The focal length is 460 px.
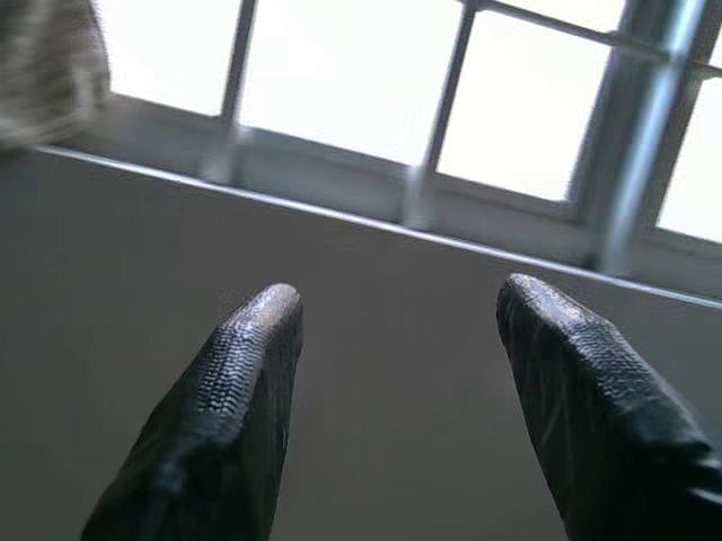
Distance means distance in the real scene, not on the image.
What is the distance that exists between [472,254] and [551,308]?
0.233 meters

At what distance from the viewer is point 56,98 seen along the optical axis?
28.0cm

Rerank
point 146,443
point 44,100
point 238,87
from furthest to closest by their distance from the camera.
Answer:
1. point 238,87
2. point 44,100
3. point 146,443

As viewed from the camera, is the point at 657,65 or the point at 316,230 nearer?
the point at 316,230

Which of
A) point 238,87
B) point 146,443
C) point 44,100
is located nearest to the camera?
point 146,443

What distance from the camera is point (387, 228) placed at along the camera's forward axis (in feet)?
1.019

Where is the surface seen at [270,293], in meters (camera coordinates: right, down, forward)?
(-0.019, 0.006, 0.094)

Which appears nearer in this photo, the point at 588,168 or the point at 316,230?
the point at 316,230

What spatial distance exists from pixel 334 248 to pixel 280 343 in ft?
0.766

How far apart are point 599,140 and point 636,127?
0.036 m

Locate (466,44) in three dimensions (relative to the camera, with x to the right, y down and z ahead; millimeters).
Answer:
(95, -202, 412)

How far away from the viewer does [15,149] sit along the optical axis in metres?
0.282

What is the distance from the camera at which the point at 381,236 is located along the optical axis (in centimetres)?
31.0

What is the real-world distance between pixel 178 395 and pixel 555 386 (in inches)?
2.25

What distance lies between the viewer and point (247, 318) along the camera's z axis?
7.9cm

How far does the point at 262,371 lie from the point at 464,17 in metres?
0.431

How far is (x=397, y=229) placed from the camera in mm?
314

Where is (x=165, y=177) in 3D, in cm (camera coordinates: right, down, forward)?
(-12.8, -5.8, 29.6)

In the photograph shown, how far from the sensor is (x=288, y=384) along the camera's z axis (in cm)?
8.2

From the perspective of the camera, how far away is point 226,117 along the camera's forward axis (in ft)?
1.232

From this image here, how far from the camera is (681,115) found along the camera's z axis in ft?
1.398

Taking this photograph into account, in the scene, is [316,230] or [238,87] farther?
[238,87]

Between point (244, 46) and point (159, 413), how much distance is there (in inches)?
15.06
